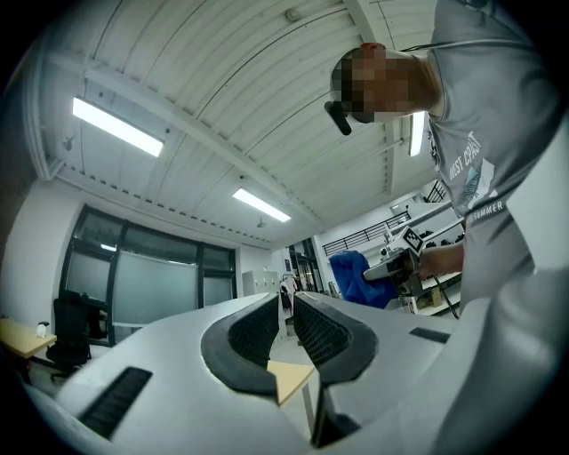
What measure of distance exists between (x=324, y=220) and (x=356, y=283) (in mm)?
3680

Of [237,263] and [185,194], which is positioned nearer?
[185,194]

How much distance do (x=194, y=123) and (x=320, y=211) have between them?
3.02 metres

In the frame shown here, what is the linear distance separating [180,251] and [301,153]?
10.503 feet

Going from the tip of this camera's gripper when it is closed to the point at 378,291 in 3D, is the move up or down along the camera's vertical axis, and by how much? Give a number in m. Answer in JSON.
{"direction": "down", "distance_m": 0.074}

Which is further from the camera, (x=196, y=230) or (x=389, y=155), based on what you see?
(x=196, y=230)

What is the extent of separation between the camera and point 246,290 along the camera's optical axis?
9.911 ft

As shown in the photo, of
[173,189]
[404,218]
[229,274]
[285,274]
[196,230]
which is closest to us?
[173,189]

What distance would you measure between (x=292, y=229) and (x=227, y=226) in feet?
6.11

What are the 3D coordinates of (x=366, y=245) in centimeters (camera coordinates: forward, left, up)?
(791.7, -522.8, -111.4)

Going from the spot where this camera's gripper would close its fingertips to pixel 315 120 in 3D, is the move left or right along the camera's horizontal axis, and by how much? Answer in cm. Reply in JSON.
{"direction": "right", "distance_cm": 35.3}

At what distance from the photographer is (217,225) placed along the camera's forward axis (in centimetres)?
310.0

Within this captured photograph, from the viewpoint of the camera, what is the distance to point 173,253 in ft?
8.05

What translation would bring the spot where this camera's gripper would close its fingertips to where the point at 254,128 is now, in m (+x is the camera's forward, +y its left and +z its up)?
(1.260, 0.380, 1.253)

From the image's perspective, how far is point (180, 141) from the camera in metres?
1.24

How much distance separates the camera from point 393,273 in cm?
23.4

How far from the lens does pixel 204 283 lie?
270.9cm

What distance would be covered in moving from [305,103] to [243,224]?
9.174 ft

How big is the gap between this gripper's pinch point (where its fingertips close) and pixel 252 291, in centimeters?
322.1

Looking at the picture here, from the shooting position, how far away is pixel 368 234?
26.429 feet

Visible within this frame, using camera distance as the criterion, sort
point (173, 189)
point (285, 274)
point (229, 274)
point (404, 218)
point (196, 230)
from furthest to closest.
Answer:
point (404, 218) → point (285, 274) → point (229, 274) → point (196, 230) → point (173, 189)

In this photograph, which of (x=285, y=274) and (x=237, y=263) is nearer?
(x=237, y=263)

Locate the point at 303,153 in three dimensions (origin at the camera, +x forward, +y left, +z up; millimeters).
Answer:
(1804, -259, 1100)

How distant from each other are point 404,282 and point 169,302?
10.913 feet

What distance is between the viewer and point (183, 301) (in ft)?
7.11

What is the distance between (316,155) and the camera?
187.5 centimetres

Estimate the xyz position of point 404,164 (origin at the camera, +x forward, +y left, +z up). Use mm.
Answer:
(2114, -2491, 1337)
